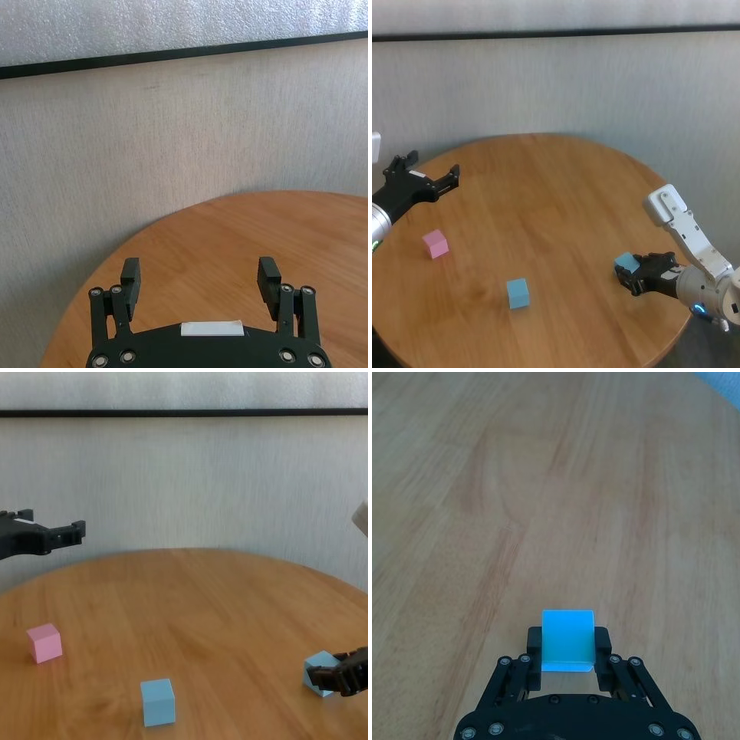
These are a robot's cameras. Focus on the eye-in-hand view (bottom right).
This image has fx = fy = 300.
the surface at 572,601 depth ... 21.4 centimeters
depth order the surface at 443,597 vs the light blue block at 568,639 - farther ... The surface at 443,597
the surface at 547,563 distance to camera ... 22.8 centimeters
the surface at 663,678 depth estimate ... 19.1 centimeters
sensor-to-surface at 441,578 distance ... 21.6 centimeters
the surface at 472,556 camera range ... 22.6 centimeters
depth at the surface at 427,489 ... 25.6 centimeters
